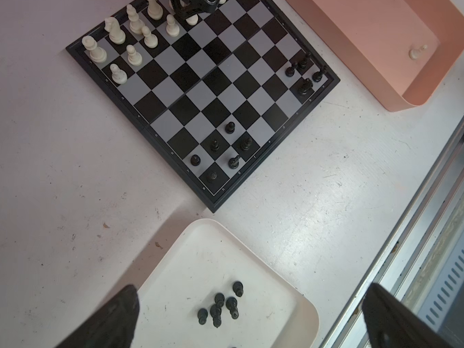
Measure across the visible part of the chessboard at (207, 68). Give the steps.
Actual size ≈ 24.5 cm
Edge pixels: (139, 130), (277, 7)
Apparent size = sqrt((277 - 139)^2 + (130 - 7)^2) = 185 px
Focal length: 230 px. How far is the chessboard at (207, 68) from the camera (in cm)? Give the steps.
Depth = focal length * actual size / apparent size = 230 * 24.5 / 185 = 30.5 cm
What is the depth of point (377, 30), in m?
0.37
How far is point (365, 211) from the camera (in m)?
0.33
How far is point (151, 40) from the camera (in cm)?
28.0
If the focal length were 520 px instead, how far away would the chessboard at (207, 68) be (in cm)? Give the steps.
Depth = focal length * actual size / apparent size = 520 * 24.5 / 185 = 68.9 cm
